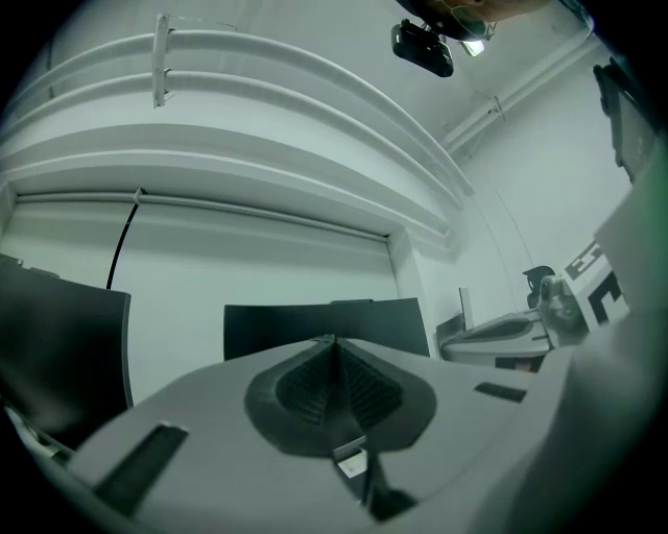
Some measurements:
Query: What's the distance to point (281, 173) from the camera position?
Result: 28.5 in
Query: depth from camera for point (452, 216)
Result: 65.3 in
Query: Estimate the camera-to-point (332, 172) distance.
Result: 35.5 in
